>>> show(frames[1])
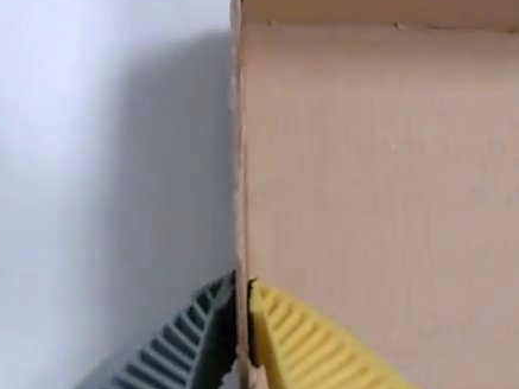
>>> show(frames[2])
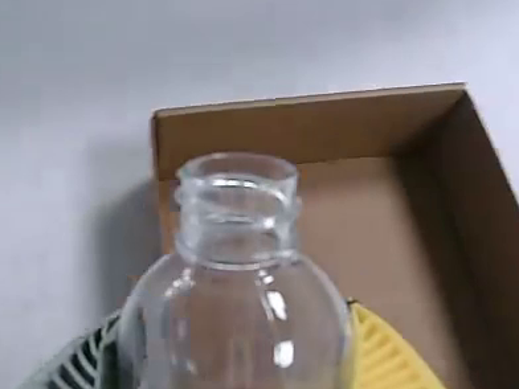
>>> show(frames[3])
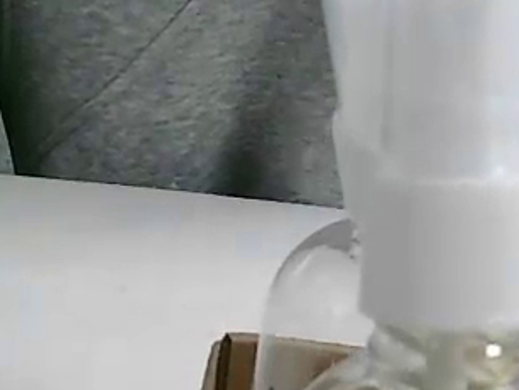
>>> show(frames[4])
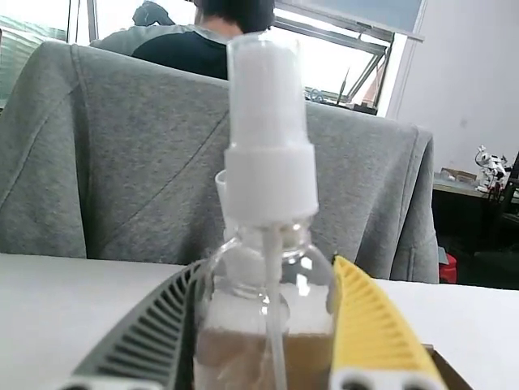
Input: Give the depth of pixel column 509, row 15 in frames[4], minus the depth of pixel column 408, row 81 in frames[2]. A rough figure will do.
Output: 1655 millimetres.
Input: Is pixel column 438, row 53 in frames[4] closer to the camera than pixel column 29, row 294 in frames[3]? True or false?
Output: False.
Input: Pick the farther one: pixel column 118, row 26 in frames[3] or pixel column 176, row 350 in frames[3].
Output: Pixel column 118, row 26 in frames[3].
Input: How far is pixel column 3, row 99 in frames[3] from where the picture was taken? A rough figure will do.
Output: 368 millimetres.
